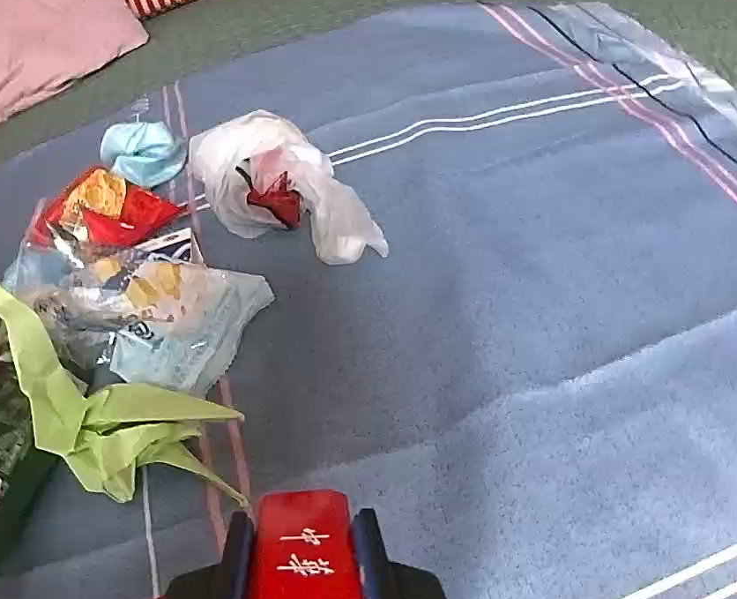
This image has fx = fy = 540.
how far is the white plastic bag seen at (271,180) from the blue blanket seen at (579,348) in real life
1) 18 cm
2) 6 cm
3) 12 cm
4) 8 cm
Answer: 1
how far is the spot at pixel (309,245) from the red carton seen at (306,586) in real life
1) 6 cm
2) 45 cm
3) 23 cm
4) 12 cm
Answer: 3
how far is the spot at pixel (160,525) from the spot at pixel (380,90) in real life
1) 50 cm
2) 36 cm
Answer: 2
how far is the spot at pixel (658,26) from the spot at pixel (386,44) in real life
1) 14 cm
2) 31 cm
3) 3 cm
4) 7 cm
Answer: 2
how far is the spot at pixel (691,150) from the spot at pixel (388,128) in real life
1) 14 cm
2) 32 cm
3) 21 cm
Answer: 3
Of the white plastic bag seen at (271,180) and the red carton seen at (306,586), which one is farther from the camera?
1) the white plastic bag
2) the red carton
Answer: 1
